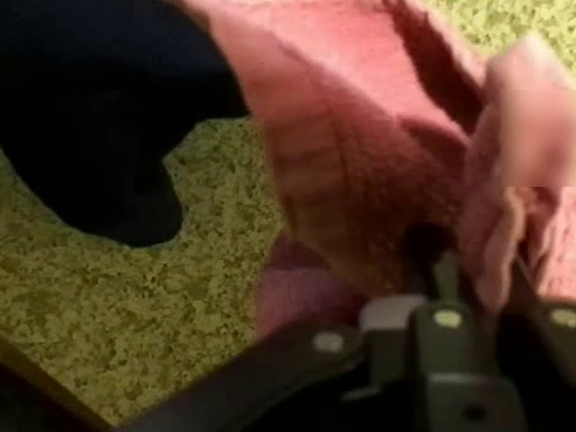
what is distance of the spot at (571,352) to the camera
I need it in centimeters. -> 12.0 cm
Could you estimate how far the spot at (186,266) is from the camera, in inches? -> 17.7 in
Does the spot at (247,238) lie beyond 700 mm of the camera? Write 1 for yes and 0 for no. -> 0
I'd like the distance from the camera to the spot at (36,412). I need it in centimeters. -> 73.7 cm
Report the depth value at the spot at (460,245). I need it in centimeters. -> 15.2 cm
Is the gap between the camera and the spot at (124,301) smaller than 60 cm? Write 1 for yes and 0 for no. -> 1
